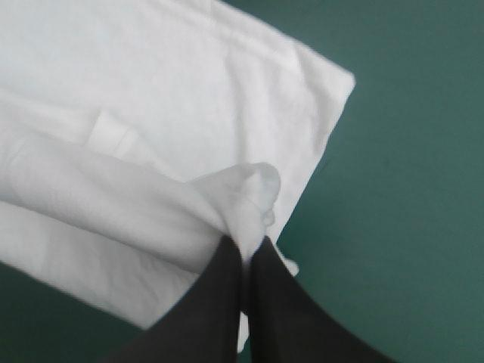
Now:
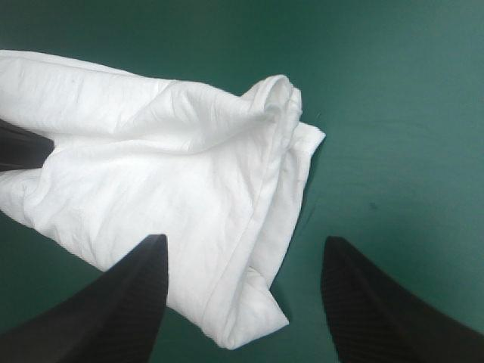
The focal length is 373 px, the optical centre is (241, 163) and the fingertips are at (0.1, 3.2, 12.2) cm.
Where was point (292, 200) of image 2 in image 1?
[313, 149]
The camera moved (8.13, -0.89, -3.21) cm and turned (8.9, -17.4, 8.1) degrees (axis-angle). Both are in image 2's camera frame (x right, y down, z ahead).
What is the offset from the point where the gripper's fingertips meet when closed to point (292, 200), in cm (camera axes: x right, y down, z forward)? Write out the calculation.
In image 1: (313, 149)
Lens distortion: small
Corrected for the turn = (313, 149) rotated by (-8.9, 17.4, -8.1) degrees = (444, 189)
Shift in x = 444 - 292 = 152 px
Pixels from centre = 444 - 241 = 203 px
Depth = (focal length * move right - pixels from centre * move ahead) / shift = (373 * 8.13 - 203 * (-3.21)) / 152 = (3032.49 - (-651.63)) / 152 = 3684.12 / 152 = 24.2 cm
Right of the camera = (x - centre x) * depth / focal length = (292 - 241) * 24.2 / 373 = 3.3 cm
Down from the camera = (y - centre y) * depth / focal length = (200 - 163) * 24.2 / 373 = 2.4 cm
From the fingertips = (right, down, depth) - fingertips = (3.3, 2.4, 24.2) - (0.1, 3.2, 12.2) = (3.2, -0.8, 12.0) cm
Between the fingers? no
